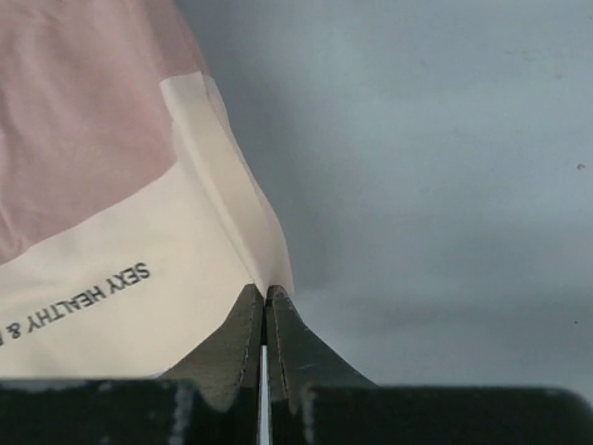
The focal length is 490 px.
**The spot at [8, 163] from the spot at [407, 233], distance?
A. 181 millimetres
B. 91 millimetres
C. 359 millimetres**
A

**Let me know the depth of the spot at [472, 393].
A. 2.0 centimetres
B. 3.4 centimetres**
B

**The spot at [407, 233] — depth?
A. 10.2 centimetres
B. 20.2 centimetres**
B

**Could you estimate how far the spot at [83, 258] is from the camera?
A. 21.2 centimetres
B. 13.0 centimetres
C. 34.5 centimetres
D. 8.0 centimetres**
A

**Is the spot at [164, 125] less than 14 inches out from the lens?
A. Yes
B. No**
A

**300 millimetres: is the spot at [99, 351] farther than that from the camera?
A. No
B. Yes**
A

